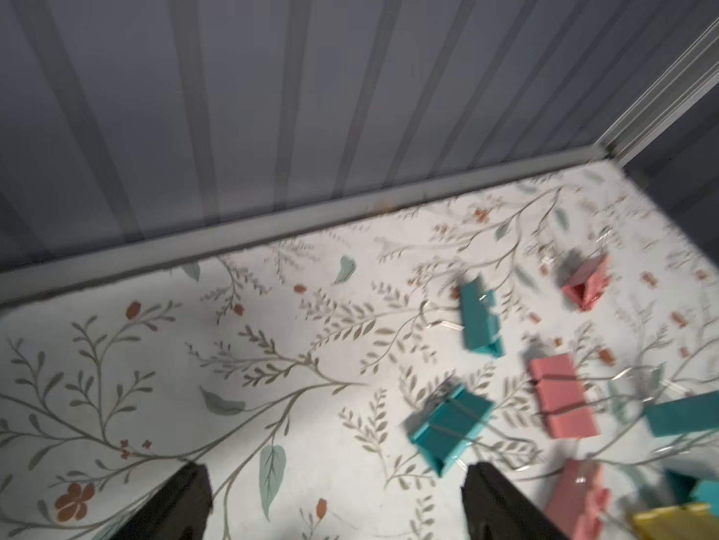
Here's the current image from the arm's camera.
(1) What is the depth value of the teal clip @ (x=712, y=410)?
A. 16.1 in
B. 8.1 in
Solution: B
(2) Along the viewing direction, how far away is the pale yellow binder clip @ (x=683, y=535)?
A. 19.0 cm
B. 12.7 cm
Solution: A
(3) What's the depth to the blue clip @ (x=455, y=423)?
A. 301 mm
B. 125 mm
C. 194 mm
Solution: C
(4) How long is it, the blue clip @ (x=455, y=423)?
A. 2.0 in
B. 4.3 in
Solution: A
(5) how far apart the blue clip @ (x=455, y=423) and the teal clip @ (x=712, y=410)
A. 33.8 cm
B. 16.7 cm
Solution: B
